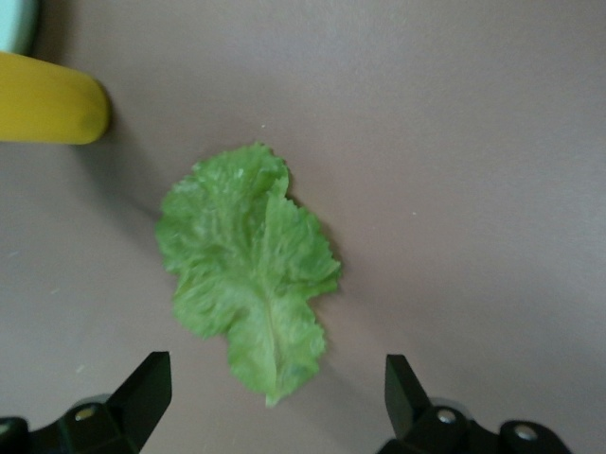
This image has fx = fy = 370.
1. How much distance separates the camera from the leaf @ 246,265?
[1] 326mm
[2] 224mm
2
